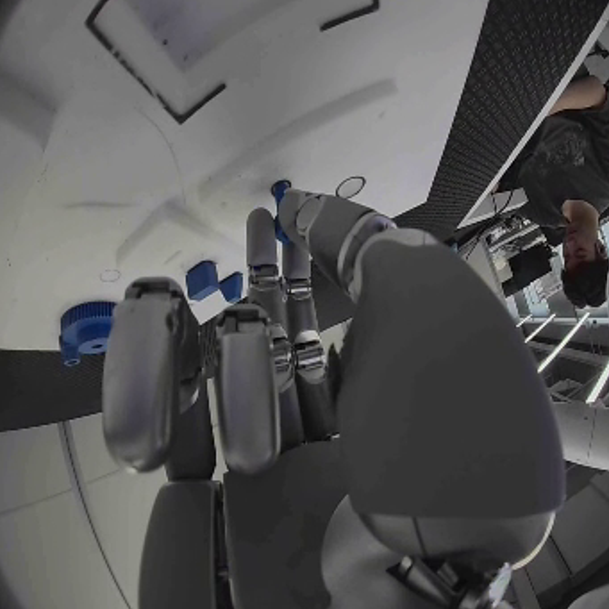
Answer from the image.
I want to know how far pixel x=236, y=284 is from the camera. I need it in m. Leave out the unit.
0.209
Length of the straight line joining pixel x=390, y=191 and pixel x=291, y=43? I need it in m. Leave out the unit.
0.148
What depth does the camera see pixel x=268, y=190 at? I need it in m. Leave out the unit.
0.134
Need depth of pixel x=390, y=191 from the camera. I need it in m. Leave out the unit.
0.191
